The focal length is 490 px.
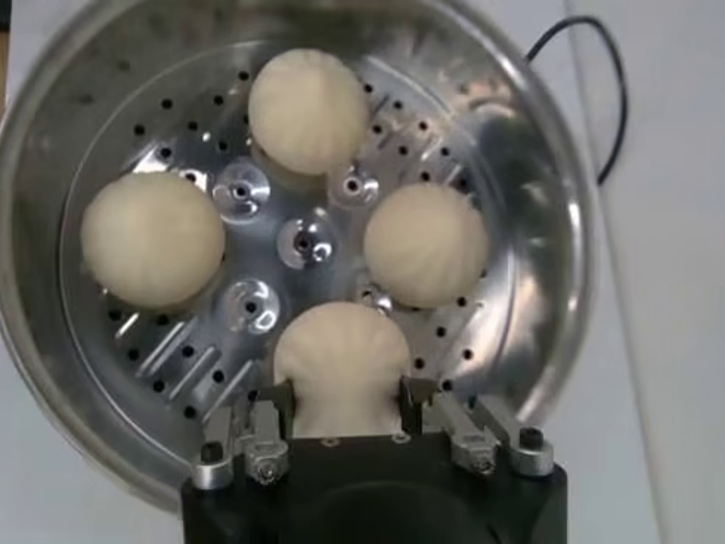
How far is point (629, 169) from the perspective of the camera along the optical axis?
1.795ft

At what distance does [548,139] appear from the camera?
0.900ft

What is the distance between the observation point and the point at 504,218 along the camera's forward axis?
0.311 m

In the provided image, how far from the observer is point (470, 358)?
0.998 feet

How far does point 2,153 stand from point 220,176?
0.118 metres

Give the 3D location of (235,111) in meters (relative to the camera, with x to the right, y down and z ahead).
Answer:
(-0.082, -0.103, 0.309)

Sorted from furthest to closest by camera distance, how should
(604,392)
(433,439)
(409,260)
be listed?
(604,392) → (409,260) → (433,439)

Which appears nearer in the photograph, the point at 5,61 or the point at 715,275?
the point at 715,275

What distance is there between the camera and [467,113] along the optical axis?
1.028ft

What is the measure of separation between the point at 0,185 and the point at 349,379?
0.596 feet

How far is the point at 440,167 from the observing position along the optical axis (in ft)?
1.059

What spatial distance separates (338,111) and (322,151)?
0.023 meters

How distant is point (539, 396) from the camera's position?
270mm

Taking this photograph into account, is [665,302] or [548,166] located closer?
[548,166]

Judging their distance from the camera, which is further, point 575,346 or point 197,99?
point 197,99

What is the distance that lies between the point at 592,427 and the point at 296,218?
15.02 inches

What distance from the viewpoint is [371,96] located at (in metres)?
0.331

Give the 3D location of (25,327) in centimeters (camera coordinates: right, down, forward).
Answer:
(-14.6, 2.4, 19.9)

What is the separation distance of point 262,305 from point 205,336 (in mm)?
37

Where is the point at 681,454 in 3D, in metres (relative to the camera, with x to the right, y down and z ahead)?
(0.320, 0.184, 0.510)

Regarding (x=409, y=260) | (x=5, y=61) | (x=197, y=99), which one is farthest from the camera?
(x=5, y=61)

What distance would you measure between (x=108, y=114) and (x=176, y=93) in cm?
4.3

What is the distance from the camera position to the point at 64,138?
0.834 ft
